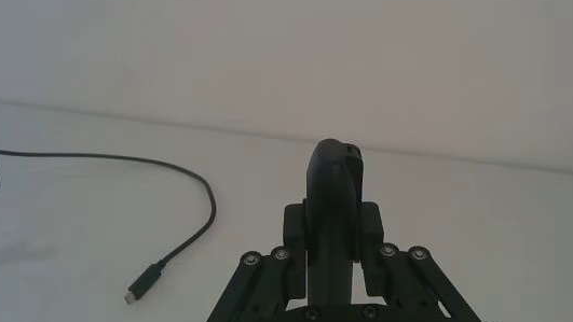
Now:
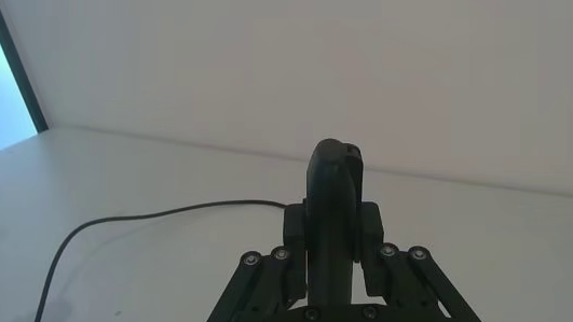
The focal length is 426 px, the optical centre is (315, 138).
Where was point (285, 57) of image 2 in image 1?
[182, 14]
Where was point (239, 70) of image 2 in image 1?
[132, 26]
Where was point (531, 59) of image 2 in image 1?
[417, 25]
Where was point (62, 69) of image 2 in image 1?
out of view
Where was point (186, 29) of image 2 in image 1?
out of view
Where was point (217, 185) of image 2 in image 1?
[103, 146]
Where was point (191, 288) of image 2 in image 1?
[64, 241]
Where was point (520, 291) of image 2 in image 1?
[400, 232]
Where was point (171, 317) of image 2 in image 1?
[37, 270]
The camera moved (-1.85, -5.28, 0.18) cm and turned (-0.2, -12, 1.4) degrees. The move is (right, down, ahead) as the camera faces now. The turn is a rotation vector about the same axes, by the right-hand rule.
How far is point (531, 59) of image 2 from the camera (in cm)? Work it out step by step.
Match in image 1: (417, 25)
Lens distortion: small
Without the rotation = (417, 25) rotated by (0.2, 12, -1.4) degrees = (515, 11)
Disparity in y = 11 - 59 = -48 px
Pixels from centre = 11 - 138 = -127 px
Depth = (focal length * move down - pixels from centre * move ahead) / disparity = (426 * (-5.28) - (-127) * 0.18) / (-48) = (-2249.28 - (-22.86)) / (-48) = -2226.42 / (-48) = 46.4 cm
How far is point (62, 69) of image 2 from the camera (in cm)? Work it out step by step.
Match in image 1: out of view, so can't triangulate
Depth ≈ 76.5 cm
